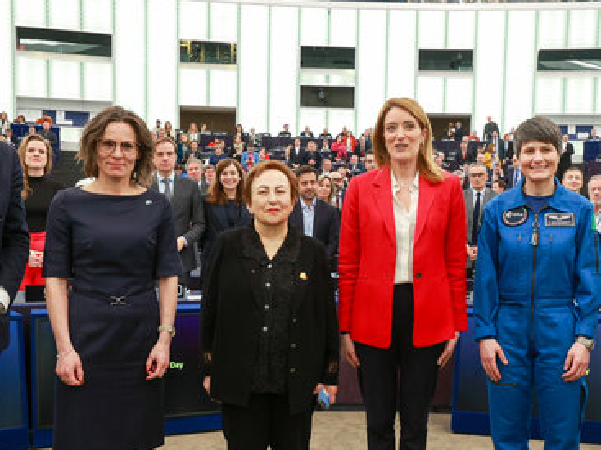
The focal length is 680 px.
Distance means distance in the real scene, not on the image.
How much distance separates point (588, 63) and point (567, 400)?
21199mm

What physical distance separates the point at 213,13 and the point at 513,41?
9.64 metres

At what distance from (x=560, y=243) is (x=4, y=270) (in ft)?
6.28

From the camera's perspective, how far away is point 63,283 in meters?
2.36

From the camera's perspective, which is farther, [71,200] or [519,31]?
[519,31]

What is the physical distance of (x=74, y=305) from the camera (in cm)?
236

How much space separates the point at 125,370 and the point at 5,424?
1.77 metres

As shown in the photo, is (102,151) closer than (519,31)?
Yes

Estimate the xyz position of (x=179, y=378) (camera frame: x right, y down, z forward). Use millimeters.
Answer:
(-705, 915, 4068)

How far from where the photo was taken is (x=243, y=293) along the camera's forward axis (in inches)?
95.3

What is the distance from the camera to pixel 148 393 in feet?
8.00

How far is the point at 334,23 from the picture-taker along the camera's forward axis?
22756mm

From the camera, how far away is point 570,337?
2432mm

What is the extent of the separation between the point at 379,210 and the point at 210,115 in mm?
21531

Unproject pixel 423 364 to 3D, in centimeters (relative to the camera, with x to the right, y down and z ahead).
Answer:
(46, 52, 249)

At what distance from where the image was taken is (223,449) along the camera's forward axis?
3820 mm

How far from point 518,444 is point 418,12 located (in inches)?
850

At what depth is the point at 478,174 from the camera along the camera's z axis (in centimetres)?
651

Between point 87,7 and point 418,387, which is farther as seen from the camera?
point 87,7

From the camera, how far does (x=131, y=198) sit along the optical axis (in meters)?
2.43

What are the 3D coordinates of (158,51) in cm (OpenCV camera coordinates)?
(-441, -543, 2262)
